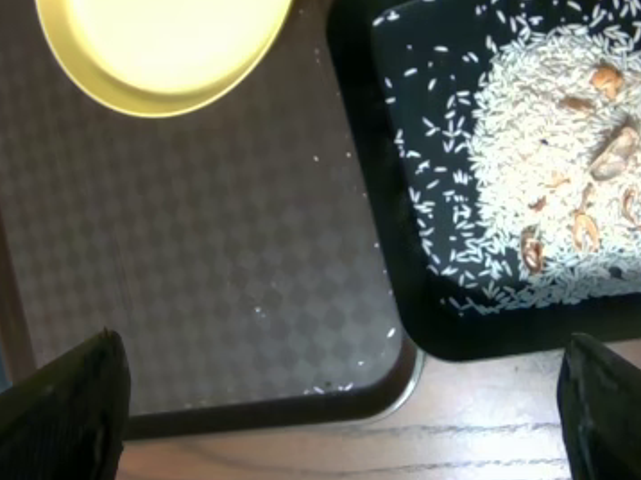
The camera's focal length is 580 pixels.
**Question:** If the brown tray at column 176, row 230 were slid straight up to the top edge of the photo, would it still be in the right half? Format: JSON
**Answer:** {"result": "no"}

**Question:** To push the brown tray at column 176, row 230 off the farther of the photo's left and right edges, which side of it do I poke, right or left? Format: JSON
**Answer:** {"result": "left"}

